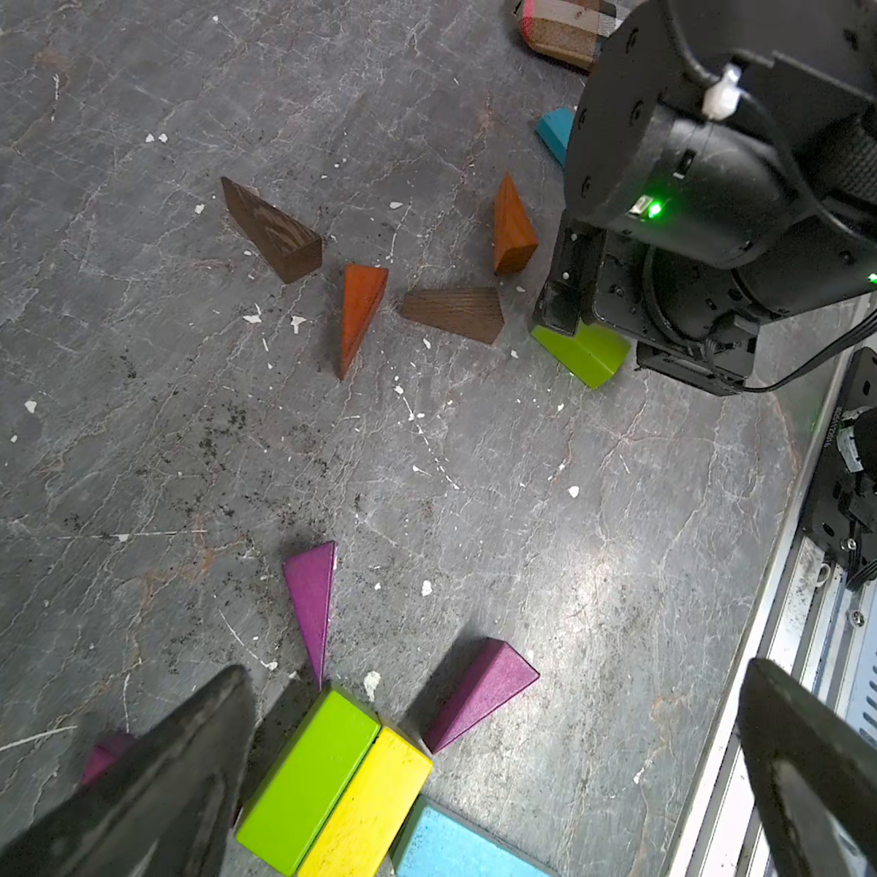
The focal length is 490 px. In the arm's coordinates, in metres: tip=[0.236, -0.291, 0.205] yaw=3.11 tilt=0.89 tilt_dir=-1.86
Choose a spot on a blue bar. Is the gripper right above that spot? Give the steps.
Blue bar: at (456, 847)
Where the gripper would land: (391, 654)
Offset right in the image ≈ 0.036 m
Offset up in the image ≈ -0.079 m
Image right, in the arm's axes = (cos(yaw), sin(yaw)) = (cos(3.11), sin(3.11)) = (-1.000, 0.032)
Image up, in the arm's axes = (-sin(yaw), cos(yaw)) = (-0.032, -1.000)
Move = offset right × image right + offset up × image up = 0.036 × (-1.000, 0.032) + (-0.079) × (-0.032, -1.000) = (-0.033, 0.080) m
New position = tip + move = (0.236, -0.291) + (-0.033, 0.080) = (0.203, -0.211) m
Length of the move = √((-0.033)² + 0.080²) = 0.087 m
Lined up (within 0.02 m)? 0.087 ≥ 0.02, so no
